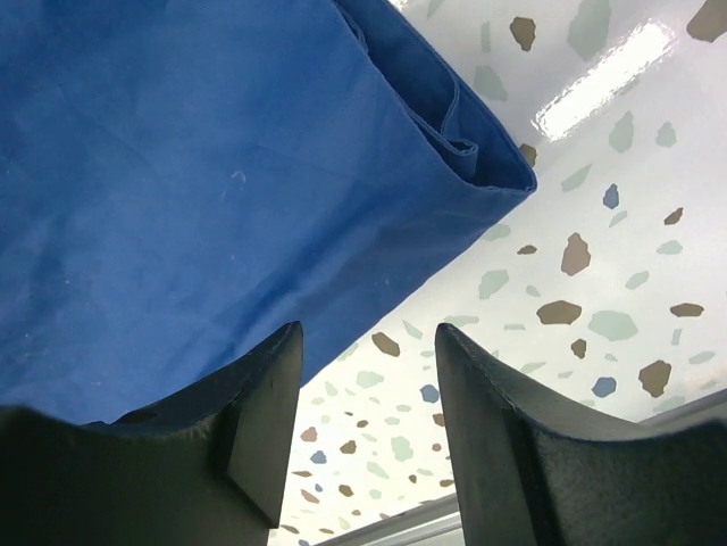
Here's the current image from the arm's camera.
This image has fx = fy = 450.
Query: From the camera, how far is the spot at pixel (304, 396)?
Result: Close to 0.312 m.
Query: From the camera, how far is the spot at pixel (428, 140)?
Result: Close to 0.159 m.
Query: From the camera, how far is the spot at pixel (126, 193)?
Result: Close to 0.235 m.
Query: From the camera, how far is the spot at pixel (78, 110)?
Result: Close to 0.210 m.
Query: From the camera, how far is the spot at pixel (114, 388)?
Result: Close to 0.337 m.
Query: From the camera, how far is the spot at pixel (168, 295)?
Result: Close to 0.273 m.
